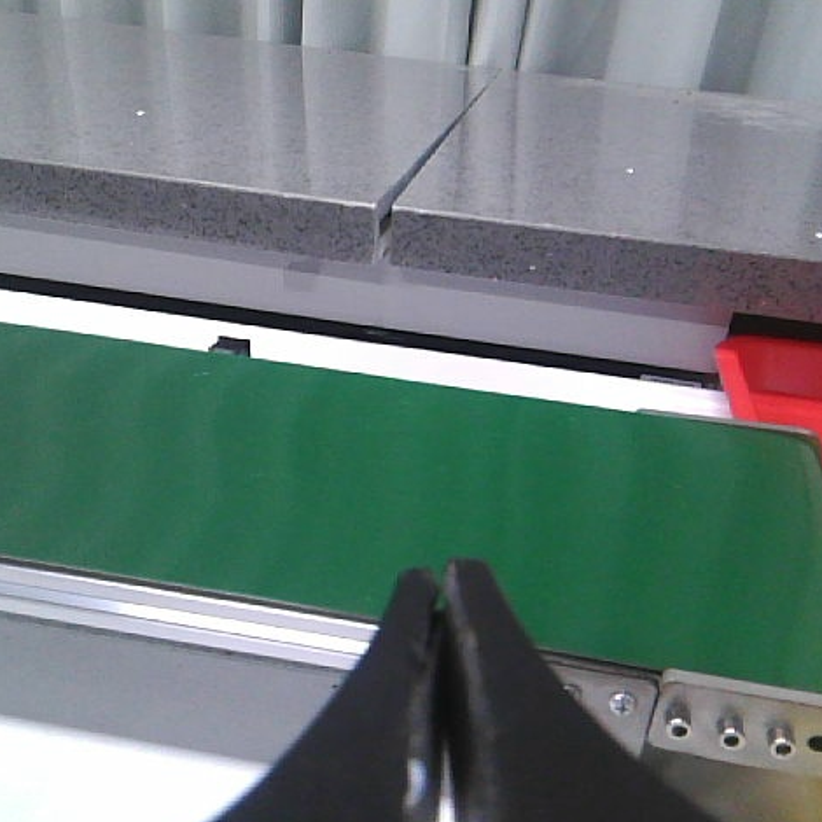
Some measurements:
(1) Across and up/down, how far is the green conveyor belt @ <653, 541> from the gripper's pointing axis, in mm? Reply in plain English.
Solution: In the tool frame, pointing the fingers straight at the green conveyor belt @ <653, 541> calls for a shift of 71 millimeters right and 80 millimeters down.
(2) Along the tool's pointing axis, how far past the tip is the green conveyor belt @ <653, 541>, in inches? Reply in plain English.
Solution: Depth-wise, along the approach, the green conveyor belt @ <653, 541> lies in front of the fingers by 6.5 inches.
